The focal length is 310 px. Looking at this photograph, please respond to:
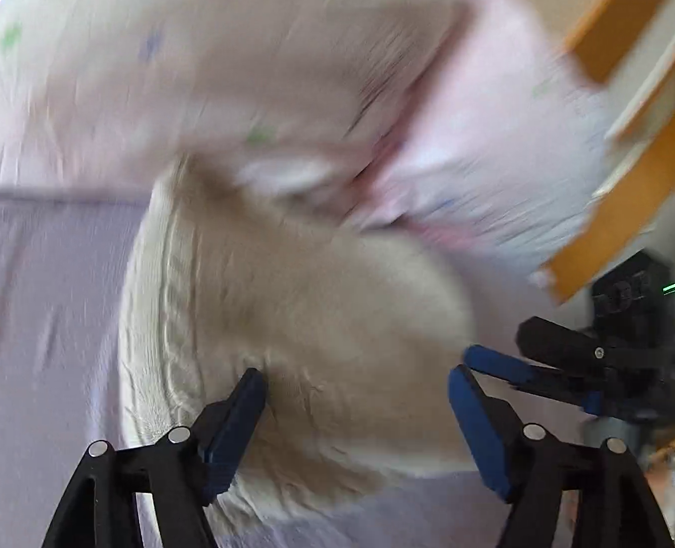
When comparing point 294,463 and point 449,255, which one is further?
point 449,255

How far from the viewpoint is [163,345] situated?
105mm

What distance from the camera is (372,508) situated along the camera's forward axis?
0.146m

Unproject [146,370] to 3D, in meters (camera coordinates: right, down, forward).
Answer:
(-0.073, 0.035, 0.097)

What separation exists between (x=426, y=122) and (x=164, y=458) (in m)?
0.360

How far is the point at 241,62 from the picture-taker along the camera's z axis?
17.1cm

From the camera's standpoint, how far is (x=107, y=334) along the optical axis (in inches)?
5.60

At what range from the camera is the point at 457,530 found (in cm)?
15.2

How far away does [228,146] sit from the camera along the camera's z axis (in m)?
0.211

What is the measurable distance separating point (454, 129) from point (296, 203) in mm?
194

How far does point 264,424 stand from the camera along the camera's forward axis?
0.108 metres

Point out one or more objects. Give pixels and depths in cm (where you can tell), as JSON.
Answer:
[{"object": "cream garment", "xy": [298, 316]}, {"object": "smooth lilac bed sheet", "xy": [32, 341]}, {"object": "pale pink pillow", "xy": [208, 65], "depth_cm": 16.1}]

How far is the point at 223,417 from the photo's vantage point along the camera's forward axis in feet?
0.260

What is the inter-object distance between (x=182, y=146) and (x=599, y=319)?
0.355 m

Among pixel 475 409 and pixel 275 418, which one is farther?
pixel 275 418

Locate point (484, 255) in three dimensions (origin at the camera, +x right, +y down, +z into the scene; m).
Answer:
(0.233, -0.032, 0.454)

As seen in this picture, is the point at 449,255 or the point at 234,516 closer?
the point at 234,516

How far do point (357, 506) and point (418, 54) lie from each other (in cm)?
36.8
